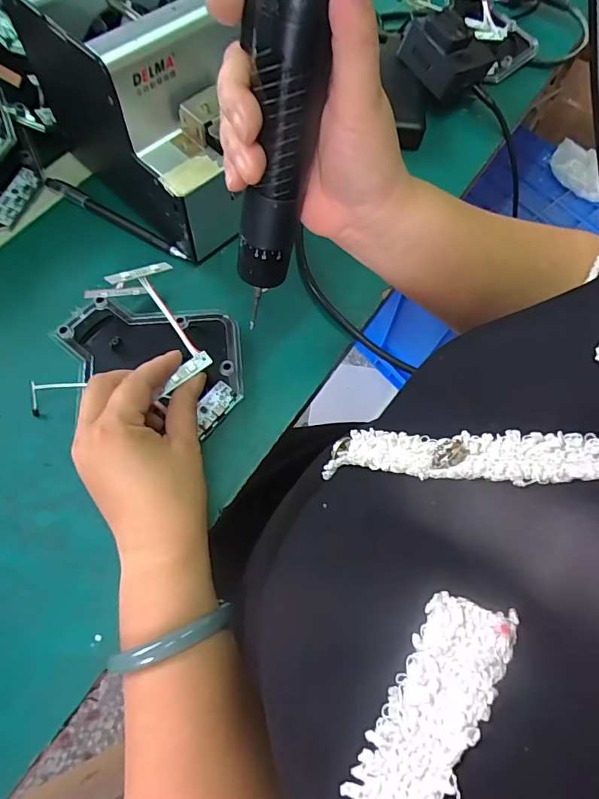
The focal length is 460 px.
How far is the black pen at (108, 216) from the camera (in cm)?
42.4
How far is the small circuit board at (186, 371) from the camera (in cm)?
32.0
